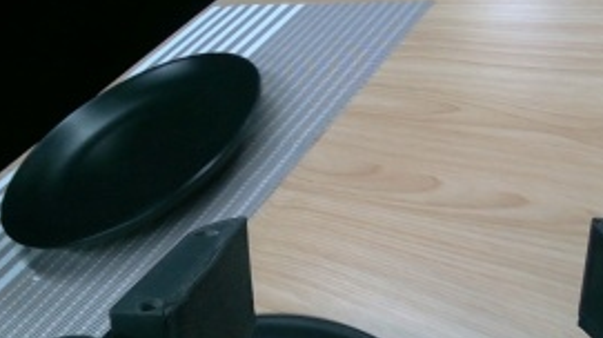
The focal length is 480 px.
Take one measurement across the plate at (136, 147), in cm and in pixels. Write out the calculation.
Physical span ≈ 20.8 cm
Edge pixels: (8, 231), (259, 74)
Span in the image = √((259 − 8)² + (231 − 74)²) = 296 px
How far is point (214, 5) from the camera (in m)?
0.56
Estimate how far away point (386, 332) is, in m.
0.22
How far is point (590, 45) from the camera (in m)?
0.30
